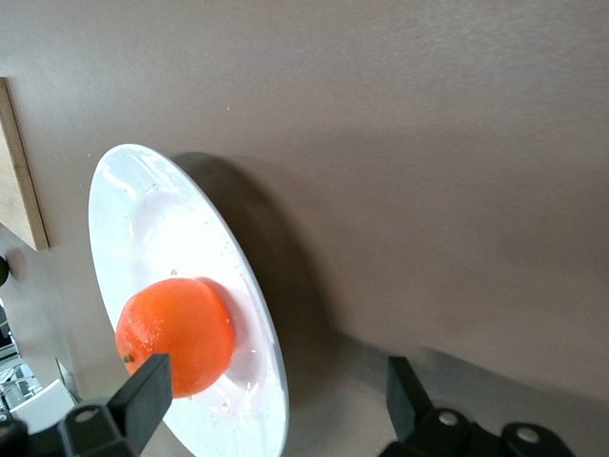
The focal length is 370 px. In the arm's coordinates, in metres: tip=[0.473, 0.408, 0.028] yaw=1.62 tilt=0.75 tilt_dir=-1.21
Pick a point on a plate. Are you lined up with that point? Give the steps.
Plate: at (157, 228)
Where the gripper would land, going straight down: (282, 364)
Offset right in the picture ≈ -0.142 m
Offset up in the picture ≈ 0.029 m
Picture right, in the arm's axes = (cos(yaw), sin(yaw)) = (cos(1.62), sin(1.62)) = (-0.049, 0.999)
Picture up, in the arm's axes = (-sin(yaw), cos(yaw)) = (-0.999, -0.049)
Move = offset right × picture right + offset up × picture up = -0.142 × (-0.049, 0.999) + 0.029 × (-0.999, -0.049) = (-0.022, -0.143) m
Goal = tip + move = (0.473, 0.408) + (-0.022, -0.143) = (0.451, 0.265) m
Distance to move = √((-0.022)² + (-0.143)²) = 0.145 m
Lined up (within 0.02 m)? 0.145 ≥ 0.02, so no
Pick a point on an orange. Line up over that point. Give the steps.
Orange: at (176, 318)
Where the gripper would land, going straight down: (282, 364)
Offset right in the picture ≈ -0.077 m
Offset up in the picture ≈ -0.004 m
Picture right, in the arm's axes = (cos(yaw), sin(yaw)) = (cos(1.62), sin(1.62)) = (-0.049, 0.999)
Picture up, in the arm's axes = (-sin(yaw), cos(yaw)) = (-0.999, -0.049)
Move = offset right × picture right + offset up × picture up = -0.077 × (-0.049, 0.999) + (-0.004) × (-0.999, -0.049) = (0.008, -0.077) m
Goal = tip + move = (0.473, 0.408) + (0.008, -0.077) = (0.481, 0.331) m
Distance to move = √(0.008² + (-0.077)²) = 0.077 m
Lined up before the move (within 0.02 m)? 0.077 ≥ 0.02, so no
